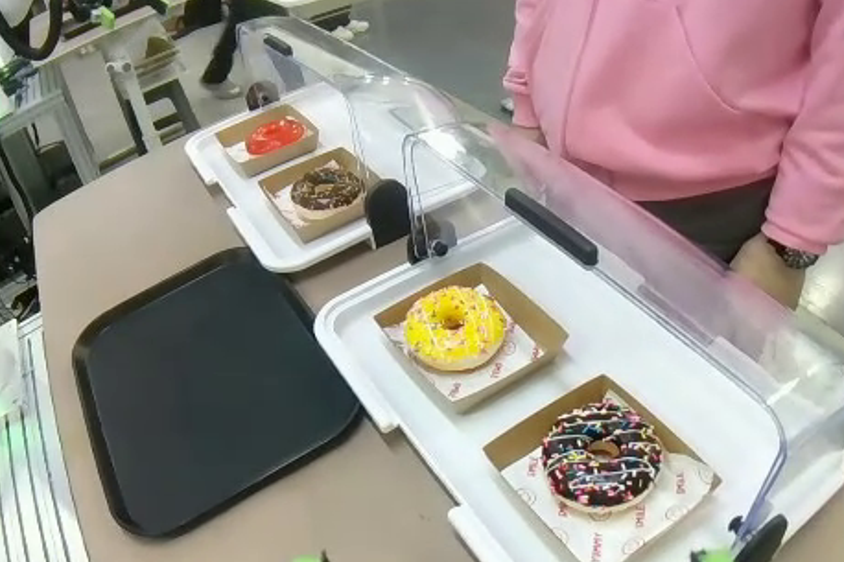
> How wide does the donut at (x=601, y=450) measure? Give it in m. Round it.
approximately 0.09 meters
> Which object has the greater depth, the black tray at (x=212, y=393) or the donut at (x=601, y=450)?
the black tray
